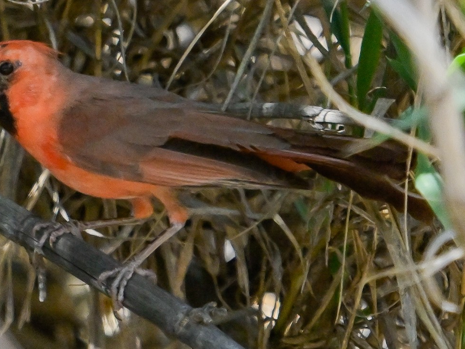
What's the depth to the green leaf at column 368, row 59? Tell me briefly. Close to 42.4 cm.
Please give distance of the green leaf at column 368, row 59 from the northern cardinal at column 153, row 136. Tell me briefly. Close to 10.5 cm.
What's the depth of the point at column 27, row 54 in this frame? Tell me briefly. Maybe 47.6 cm.
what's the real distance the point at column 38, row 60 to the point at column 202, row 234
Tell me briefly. My estimate is 12.8 cm.
